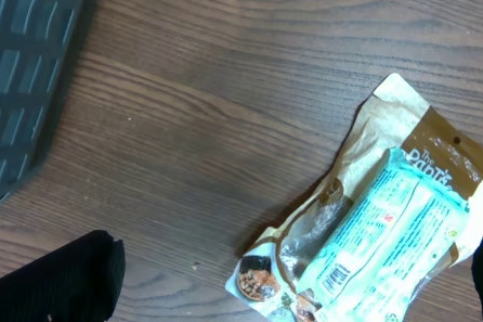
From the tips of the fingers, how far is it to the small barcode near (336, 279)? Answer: 18.1 centimetres.
